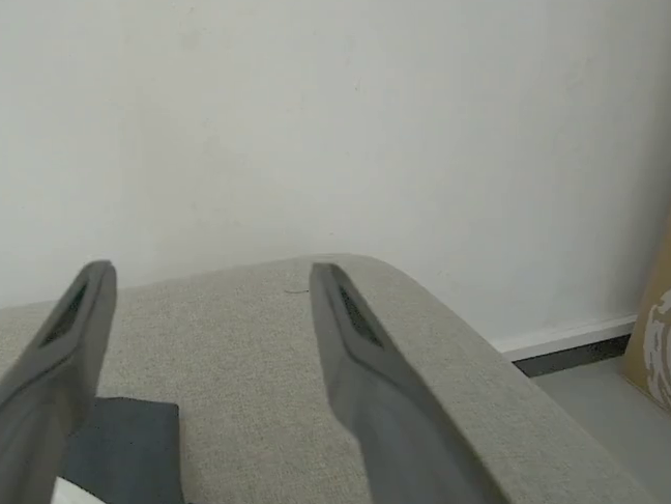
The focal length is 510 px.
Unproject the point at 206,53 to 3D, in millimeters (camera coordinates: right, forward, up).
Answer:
(-129, 499, 204)

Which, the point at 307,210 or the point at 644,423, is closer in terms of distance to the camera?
the point at 307,210

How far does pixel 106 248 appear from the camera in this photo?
0.56 m

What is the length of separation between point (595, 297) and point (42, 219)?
820 mm

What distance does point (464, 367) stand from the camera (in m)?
0.40

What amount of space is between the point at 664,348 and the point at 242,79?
0.72m

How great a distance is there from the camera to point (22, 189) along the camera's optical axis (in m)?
0.49

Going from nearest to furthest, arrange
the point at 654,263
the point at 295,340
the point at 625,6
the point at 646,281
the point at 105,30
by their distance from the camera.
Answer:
the point at 295,340 → the point at 105,30 → the point at 625,6 → the point at 654,263 → the point at 646,281

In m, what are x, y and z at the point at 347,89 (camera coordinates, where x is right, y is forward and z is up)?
(0.013, 0.579, 0.182)

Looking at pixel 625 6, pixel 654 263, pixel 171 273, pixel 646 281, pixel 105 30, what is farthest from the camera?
pixel 646 281

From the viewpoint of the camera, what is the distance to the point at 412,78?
0.60 metres

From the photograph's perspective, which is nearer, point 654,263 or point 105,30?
point 105,30

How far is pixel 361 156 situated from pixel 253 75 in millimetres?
168

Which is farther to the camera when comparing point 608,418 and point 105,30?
point 608,418

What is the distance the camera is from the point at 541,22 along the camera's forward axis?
0.63 meters

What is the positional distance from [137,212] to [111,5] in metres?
0.22

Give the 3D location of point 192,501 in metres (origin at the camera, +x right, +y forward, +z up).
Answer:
(-0.073, 0.262, -0.128)

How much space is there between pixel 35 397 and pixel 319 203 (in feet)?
1.87

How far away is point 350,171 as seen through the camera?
2.071 feet

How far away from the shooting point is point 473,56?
24.39 inches

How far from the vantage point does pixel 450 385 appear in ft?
1.22

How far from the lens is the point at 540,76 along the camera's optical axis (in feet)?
2.19

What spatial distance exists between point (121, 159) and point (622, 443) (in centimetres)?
77.8
